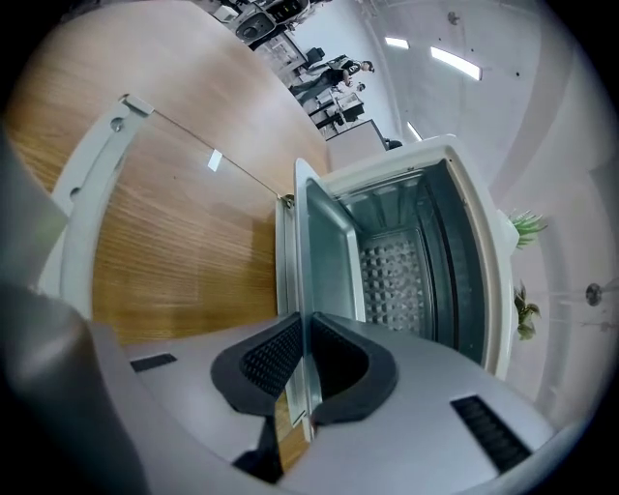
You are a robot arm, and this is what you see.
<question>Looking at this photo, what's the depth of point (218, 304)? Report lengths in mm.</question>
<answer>128 millimeters.</answer>
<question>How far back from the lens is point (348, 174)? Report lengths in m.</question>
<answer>0.172 meters.</answer>
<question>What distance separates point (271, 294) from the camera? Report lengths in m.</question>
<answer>0.191 meters.</answer>
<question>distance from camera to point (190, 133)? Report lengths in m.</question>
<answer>0.121 meters.</answer>
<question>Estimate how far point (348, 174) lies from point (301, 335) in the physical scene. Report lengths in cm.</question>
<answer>18.1 centimeters.</answer>
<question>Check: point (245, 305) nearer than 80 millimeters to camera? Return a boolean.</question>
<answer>False</answer>
